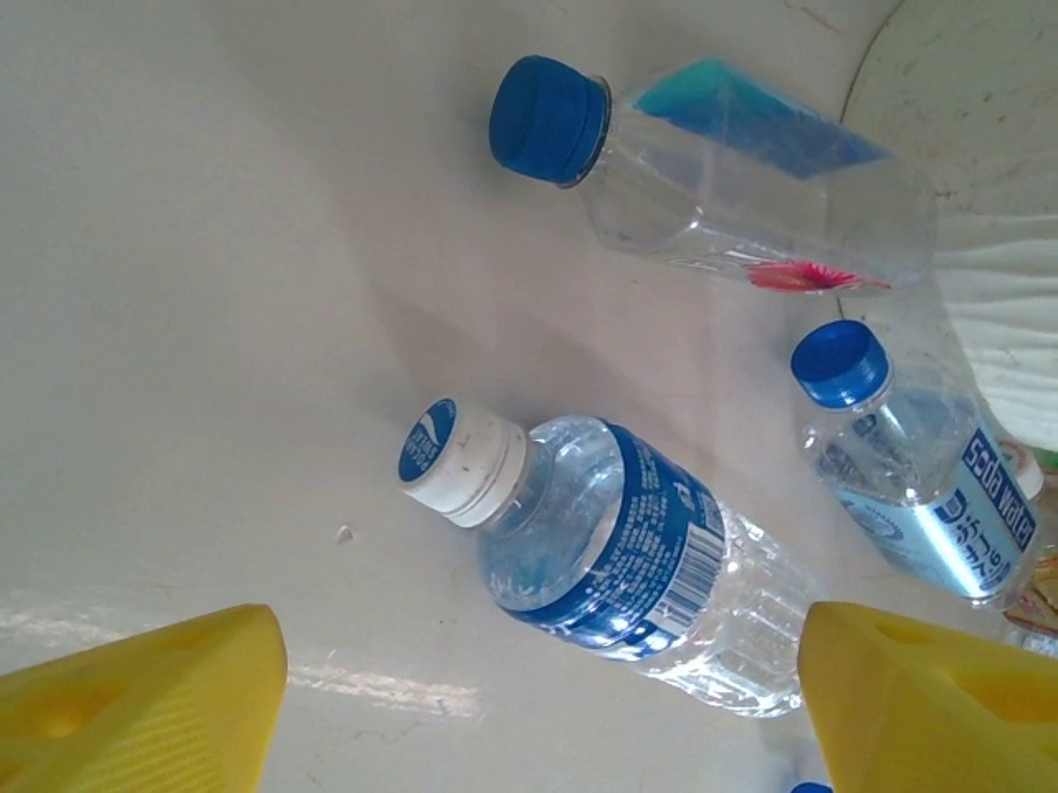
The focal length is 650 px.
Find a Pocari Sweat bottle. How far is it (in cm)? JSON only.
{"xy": [607, 549], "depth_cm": 16.4}
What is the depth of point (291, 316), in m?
0.178
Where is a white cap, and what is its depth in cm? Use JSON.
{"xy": [460, 463], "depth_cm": 15.9}
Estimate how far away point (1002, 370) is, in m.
0.242
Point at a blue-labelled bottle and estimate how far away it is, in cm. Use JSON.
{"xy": [700, 169], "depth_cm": 17.8}
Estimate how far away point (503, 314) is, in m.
0.209
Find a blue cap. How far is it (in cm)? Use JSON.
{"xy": [549, 116], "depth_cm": 16.7}
